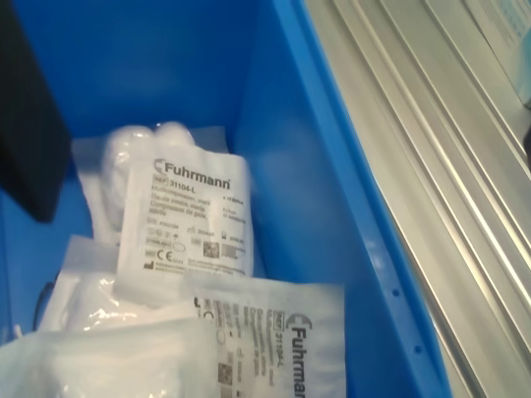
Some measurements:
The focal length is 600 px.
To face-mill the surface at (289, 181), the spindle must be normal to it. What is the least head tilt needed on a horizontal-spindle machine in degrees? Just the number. 0
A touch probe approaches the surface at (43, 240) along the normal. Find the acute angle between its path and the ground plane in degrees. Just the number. 88
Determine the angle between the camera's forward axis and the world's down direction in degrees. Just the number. 35
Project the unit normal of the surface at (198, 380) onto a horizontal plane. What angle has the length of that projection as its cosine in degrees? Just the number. 50
